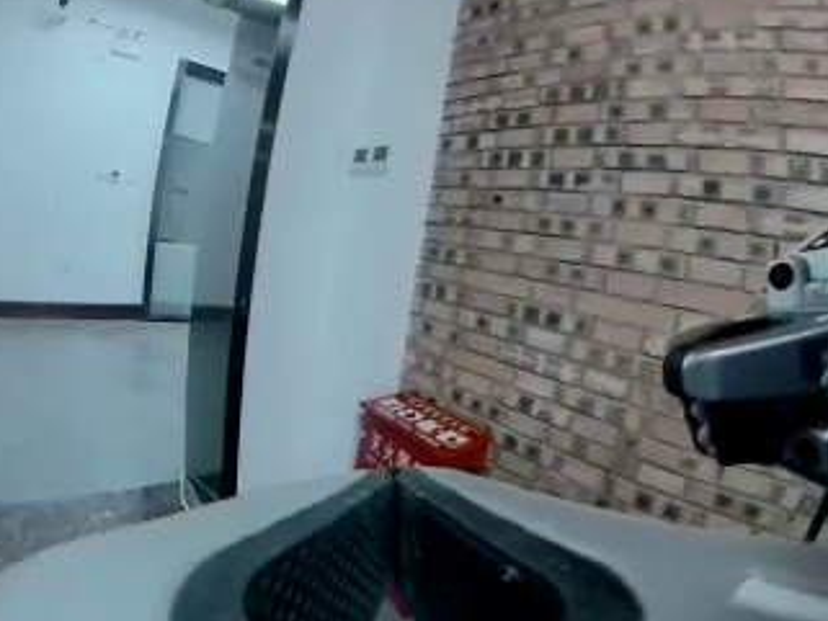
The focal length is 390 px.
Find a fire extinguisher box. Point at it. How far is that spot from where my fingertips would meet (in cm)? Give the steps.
Where the fingertips would meet: pixel (423, 460), depth ≈ 11.0 cm
Fire extinguisher box: pixel (403, 429), depth ≈ 102.4 cm
Forward = object depth - fingertip depth = 102.4 - 11.0 = 91.4 cm
Right of the fingertips ≈ 1.1 cm
Down from the fingertips ≈ 35.0 cm
Straight-line distance = √(forward² + right² + down²) = √(91.4² + 1.1² + 35.0²) = 97.9 cm
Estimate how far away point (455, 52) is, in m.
1.242
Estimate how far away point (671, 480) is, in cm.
72.2
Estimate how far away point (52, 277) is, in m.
2.839
